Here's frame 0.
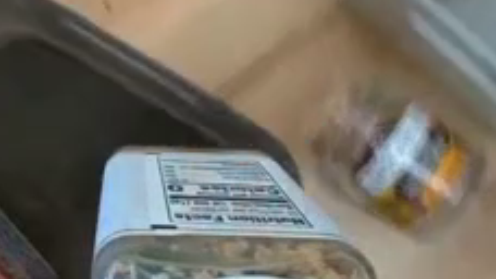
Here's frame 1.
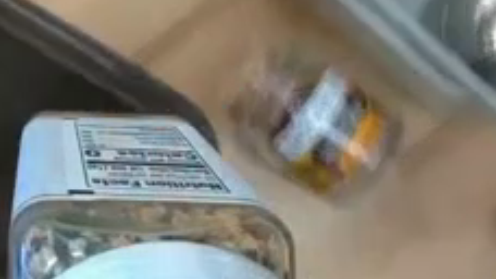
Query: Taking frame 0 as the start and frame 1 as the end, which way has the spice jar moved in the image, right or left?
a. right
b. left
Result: b
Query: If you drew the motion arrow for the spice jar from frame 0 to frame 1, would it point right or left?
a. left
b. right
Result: a
